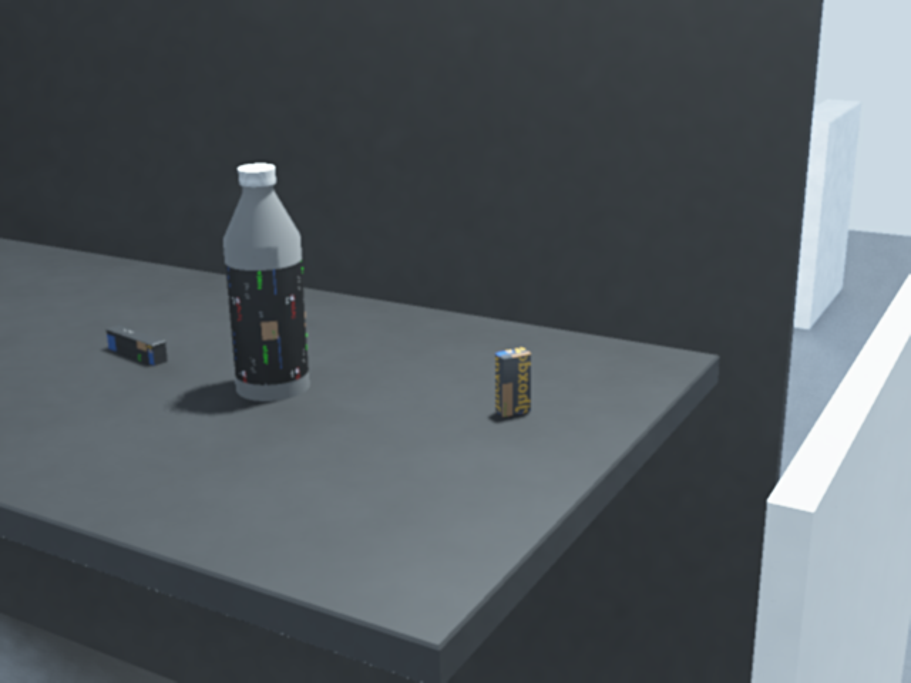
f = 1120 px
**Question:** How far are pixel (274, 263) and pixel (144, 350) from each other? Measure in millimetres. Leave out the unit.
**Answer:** 207

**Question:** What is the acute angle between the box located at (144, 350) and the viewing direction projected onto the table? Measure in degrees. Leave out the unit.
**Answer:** 49

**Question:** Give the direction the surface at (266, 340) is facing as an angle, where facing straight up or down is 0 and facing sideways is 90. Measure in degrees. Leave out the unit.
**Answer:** 90

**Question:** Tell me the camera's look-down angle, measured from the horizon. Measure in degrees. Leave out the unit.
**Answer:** 20

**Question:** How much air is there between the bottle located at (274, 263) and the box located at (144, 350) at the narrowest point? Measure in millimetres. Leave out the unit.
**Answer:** 99

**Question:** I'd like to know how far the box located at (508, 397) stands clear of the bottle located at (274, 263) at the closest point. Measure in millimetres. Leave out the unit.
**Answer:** 176

